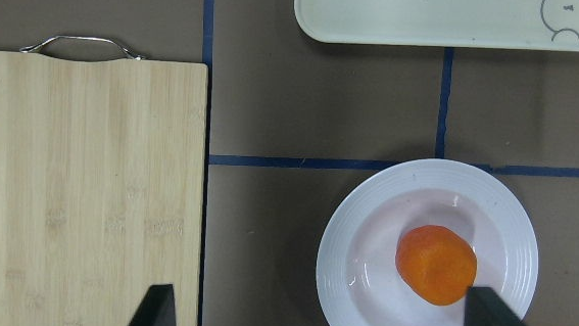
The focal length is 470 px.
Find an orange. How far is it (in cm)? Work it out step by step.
Pixel: (435, 260)
Edge pixels: (416, 292), (455, 233)
Span in pixels = √((455 - 416)² + (292 - 233)²) = 71 px
Real span ≈ 6.6 cm
Distance from the camera = focal length · real span / span in pixels = 470 · 6.6 / 71 = 43.7 cm
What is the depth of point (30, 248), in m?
0.464
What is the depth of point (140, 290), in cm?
47.4
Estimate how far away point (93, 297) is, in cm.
47.1
